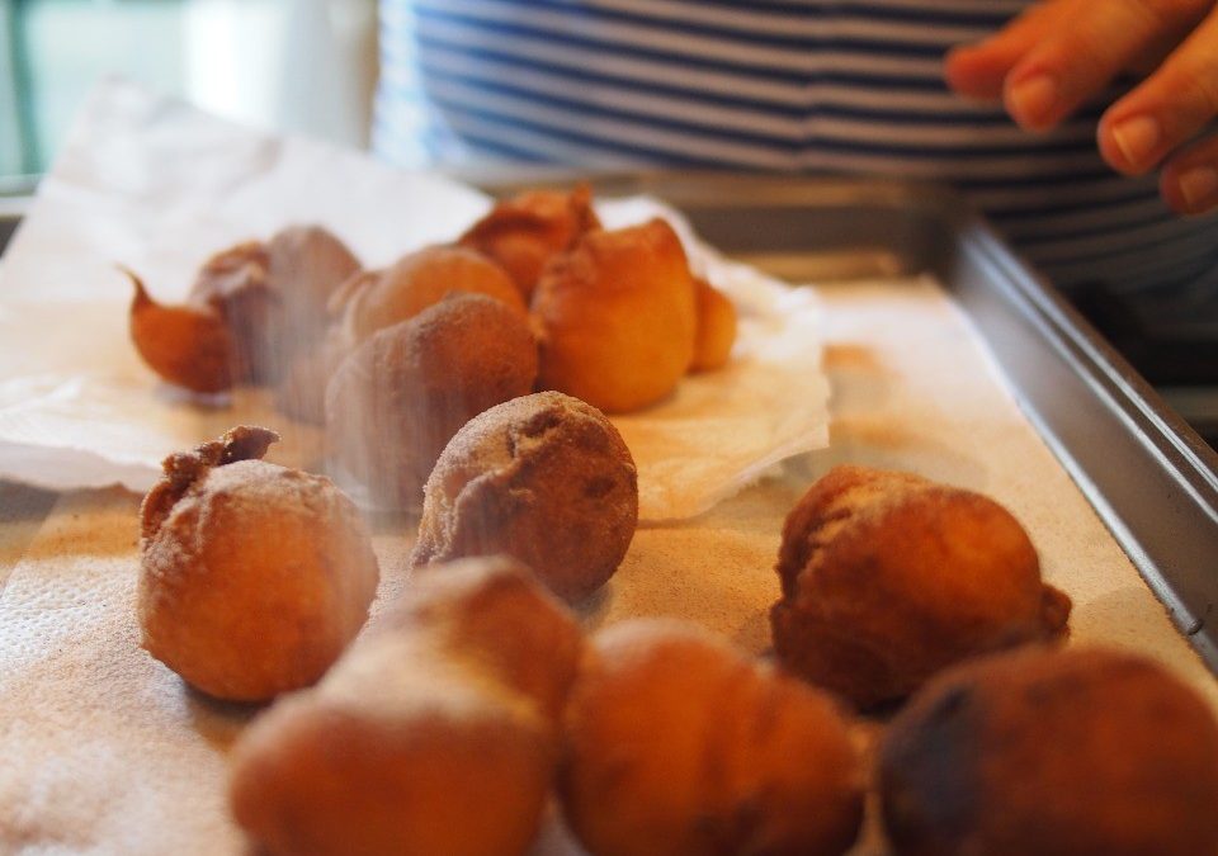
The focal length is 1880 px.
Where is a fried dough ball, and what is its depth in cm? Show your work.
Location: (902, 583)
Opposite edges: (783, 589), (1062, 594)
Span in pixels = sqrt((1062 - 783)^2 + (594 - 589)^2) = 279 px
True span: about 4.9 cm
Distance = focal length * true span / span in pixels = 1880 * 4.9 / 279 = 33.0 cm
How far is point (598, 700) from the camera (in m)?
0.284
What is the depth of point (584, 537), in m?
0.362
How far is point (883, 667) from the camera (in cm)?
33.0
